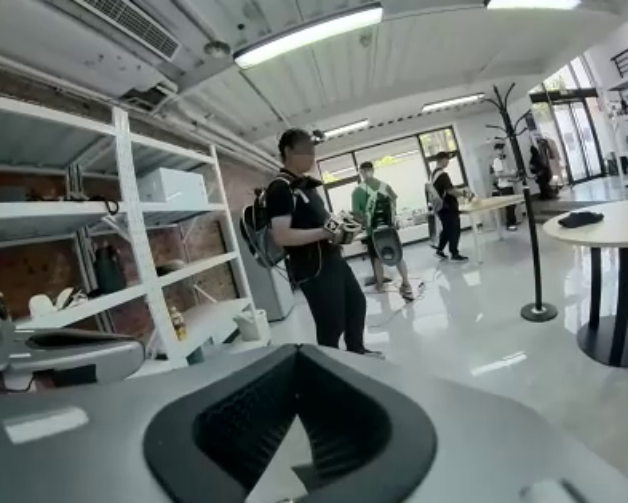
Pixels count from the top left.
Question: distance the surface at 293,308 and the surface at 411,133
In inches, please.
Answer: about 167.2 inches

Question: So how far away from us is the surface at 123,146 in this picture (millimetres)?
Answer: about 962 millimetres

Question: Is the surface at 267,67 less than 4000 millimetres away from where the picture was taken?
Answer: yep

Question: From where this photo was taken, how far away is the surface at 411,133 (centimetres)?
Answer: about 460.6 centimetres

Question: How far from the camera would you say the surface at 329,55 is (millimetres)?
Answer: about 2148 millimetres

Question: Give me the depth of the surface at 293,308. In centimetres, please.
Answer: about 320.3 centimetres

